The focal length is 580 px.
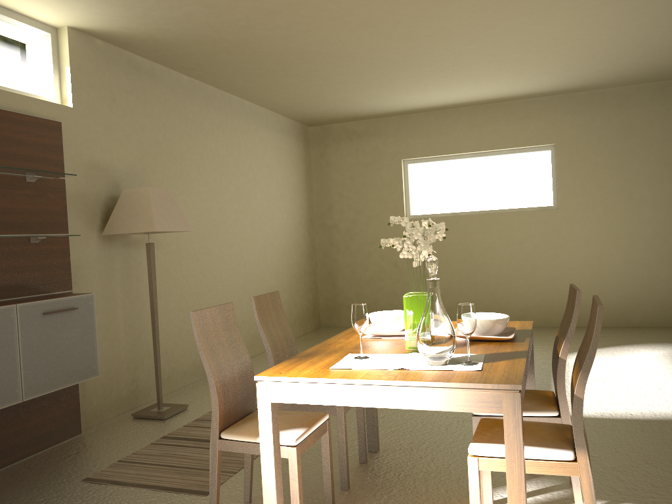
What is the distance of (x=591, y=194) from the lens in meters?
7.37

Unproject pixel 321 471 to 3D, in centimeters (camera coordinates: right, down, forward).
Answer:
(-8, 124, 329)

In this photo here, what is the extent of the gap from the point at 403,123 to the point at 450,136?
0.68 meters

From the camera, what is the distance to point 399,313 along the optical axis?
315cm

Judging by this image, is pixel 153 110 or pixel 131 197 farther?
pixel 153 110

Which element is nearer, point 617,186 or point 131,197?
point 131,197

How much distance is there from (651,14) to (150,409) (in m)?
5.17

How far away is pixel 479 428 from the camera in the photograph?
2467mm

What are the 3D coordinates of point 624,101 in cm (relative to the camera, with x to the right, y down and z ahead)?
(357, -186, 719)

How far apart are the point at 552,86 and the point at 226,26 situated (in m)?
4.29

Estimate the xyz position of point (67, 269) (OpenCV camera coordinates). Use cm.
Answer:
(-192, 12, 416)

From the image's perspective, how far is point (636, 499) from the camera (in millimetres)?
2754

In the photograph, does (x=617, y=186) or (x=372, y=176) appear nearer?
(x=617, y=186)

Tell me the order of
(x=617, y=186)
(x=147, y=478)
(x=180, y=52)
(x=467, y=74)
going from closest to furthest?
(x=147, y=478) < (x=180, y=52) < (x=467, y=74) < (x=617, y=186)

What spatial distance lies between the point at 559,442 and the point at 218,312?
1.60 metres

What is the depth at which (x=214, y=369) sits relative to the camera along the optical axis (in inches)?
104

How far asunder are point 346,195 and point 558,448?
6.54m

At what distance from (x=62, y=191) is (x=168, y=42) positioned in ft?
5.07

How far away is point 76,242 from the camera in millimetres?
4302

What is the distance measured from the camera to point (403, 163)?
8264 millimetres

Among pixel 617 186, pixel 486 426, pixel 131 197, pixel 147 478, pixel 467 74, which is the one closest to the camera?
pixel 486 426

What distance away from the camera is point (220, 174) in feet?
20.4

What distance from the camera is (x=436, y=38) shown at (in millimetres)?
5040
